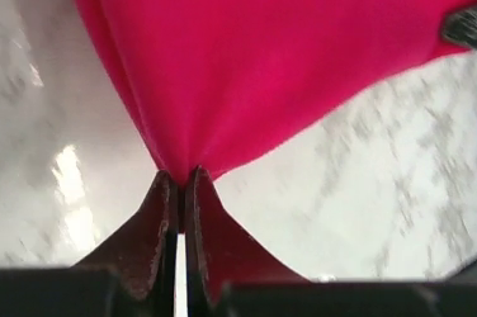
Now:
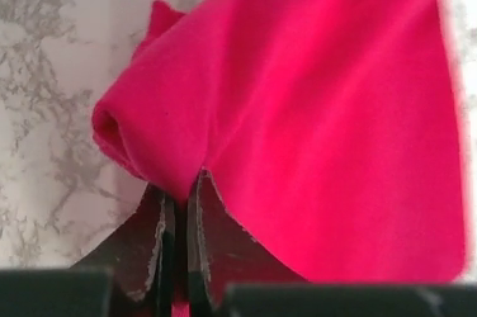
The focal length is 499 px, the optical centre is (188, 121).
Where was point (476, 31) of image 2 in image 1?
out of view
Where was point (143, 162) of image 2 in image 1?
moved
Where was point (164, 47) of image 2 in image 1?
moved
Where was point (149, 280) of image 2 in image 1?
on the gripper
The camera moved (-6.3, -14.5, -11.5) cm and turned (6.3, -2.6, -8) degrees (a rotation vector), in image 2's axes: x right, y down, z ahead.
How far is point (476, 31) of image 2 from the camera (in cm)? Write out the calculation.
Same point in image 1: out of view, so can't triangulate
Estimated depth ≈ 31.8 cm
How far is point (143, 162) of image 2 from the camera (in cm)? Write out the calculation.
Same point in image 1: it moved, so can't triangulate
Estimated depth ≈ 12.8 cm
